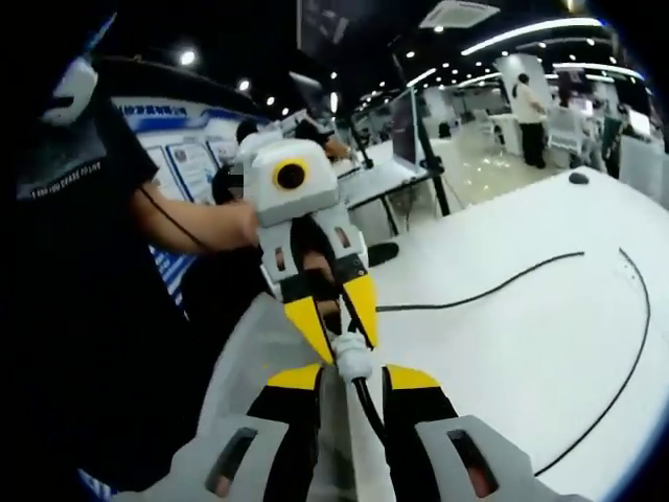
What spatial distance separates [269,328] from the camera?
33.8 centimetres

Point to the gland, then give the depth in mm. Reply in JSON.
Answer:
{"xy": [352, 359], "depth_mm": 115}

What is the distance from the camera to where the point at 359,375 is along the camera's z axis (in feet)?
0.36

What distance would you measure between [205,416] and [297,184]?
28.7cm

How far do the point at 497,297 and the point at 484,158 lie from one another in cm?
410.8

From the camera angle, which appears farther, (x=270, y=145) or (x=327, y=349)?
(x=270, y=145)

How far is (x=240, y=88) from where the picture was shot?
2.19 meters

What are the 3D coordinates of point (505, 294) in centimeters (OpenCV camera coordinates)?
(28.5, 6.1, 31.3)

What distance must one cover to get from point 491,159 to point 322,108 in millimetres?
3473

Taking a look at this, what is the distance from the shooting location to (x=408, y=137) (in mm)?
561

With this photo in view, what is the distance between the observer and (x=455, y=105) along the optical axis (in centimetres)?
390.9

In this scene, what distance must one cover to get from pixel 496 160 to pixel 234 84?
4.31 meters

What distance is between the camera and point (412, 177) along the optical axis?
0.55 m

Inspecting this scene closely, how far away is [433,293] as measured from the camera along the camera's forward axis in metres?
0.40

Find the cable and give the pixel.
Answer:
(366, 402)

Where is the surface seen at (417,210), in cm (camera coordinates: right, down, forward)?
(80.6, -54.1, 230.3)

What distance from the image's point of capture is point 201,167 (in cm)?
166.8

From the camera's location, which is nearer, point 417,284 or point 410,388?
point 410,388

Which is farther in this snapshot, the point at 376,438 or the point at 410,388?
the point at 376,438
